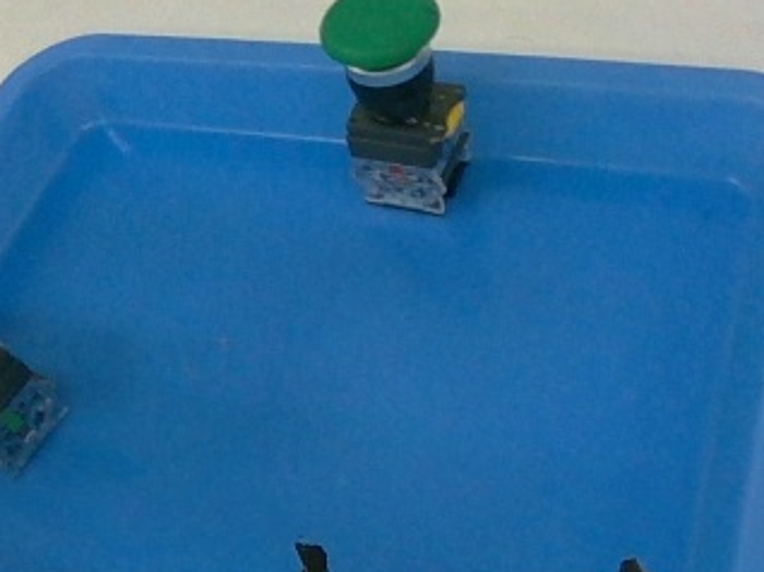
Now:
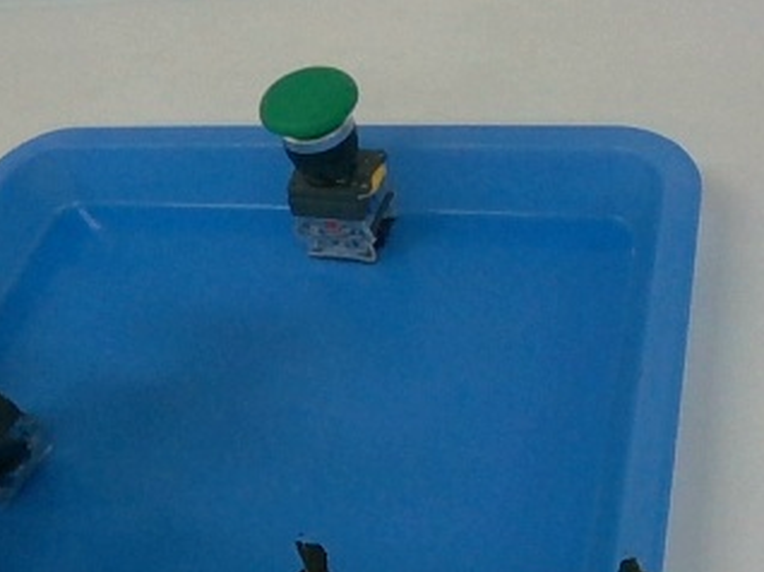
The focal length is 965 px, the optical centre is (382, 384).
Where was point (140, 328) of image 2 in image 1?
[170, 275]
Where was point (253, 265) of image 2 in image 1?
[301, 209]
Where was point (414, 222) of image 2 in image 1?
[491, 169]
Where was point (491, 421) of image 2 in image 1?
[573, 420]
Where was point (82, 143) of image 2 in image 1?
[112, 53]
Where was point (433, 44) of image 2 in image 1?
out of view
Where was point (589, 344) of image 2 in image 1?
[694, 334]
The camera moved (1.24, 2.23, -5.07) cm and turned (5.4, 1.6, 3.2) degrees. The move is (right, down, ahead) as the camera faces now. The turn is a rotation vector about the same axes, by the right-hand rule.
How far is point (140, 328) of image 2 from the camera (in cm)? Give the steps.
In image 1: (170, 275)
Lens distortion: small
Without the rotation = (170, 275) rotated by (-5.4, -1.6, -3.2) degrees = (140, 379)
Disparity in y = 379 - 328 = 51 px
Pixels from centre = 379 - 384 = -5 px
Depth = (focal length × move down - pixels from centre × move ahead) / disparity = (965 × 2.23 - (-5) × (-5.07)) / 51 = (2151.95 - 25.35) / 51 = 2126.6 / 51 = 41.7 cm
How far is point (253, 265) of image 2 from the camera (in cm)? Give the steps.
In image 1: (301, 209)
Lens distortion: small
Without the rotation = (301, 209) rotated by (-5.4, -1.6, -3.2) degrees = (268, 307)
Disparity in y = 307 - 265 = 42 px
Pixels from centre = 307 - 384 = -77 px
Depth = (focal length × move down - pixels from centre × move ahead) / disparity = (965 × 2.23 - (-77) × (-5.07)) / 42 = (2151.95 - 390.39) / 42 = 1761.56 / 42 = 41.9 cm
